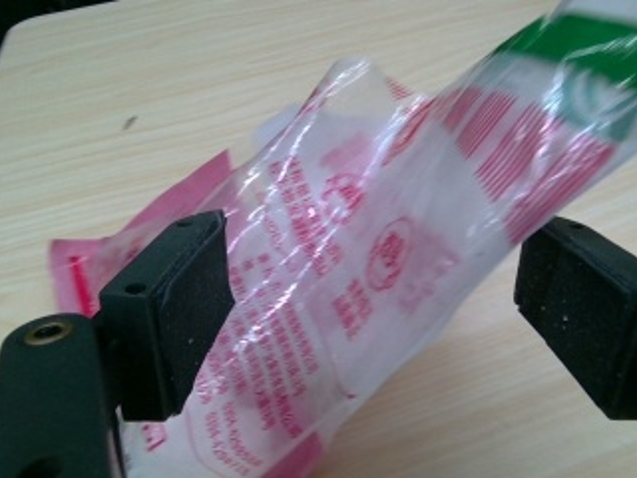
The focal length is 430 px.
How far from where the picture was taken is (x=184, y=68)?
340mm

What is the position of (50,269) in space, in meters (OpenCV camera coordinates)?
(-0.136, 0.016, 0.229)

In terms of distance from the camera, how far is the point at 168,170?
0.875 ft

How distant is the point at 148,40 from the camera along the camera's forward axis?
376 millimetres

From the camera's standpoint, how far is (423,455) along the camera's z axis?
154 millimetres

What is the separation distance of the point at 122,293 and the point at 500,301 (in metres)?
0.162

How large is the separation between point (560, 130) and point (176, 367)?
0.079 meters

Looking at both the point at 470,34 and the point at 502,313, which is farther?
the point at 470,34

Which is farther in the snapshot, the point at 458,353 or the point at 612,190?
the point at 612,190

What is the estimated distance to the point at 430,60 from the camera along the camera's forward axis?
0.312 metres

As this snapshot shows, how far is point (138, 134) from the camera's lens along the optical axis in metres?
0.293

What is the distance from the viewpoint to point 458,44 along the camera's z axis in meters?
0.322

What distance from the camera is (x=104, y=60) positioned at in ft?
1.182

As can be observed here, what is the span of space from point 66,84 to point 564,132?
37.3 cm

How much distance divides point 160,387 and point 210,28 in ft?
1.222

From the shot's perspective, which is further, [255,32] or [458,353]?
[255,32]

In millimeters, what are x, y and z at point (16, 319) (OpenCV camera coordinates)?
(-142, 38, 212)

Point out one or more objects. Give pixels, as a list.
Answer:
- crumpled clear plastic bag (363, 228)
